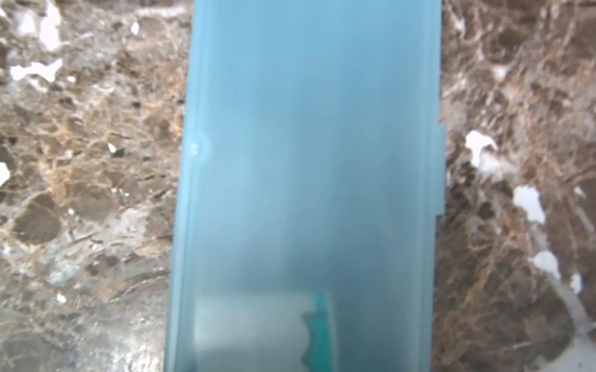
How far away from the viewer does the pale sheet at (258, 347) sit? Measure in cm.
about 8.5 centimeters
Quick one: depth of the point at (491, 91)? Measure in cm.
about 10.7 centimeters
What depth does the camera see the point at (589, 186) at? Measure in cm.
about 10.2 centimeters
What distance is the point at (188, 232) from the camera at? Measure in cm.
about 9.3 centimeters
From the camera, how far is the point at (537, 133)? Measure in cm.
about 10.5 centimeters
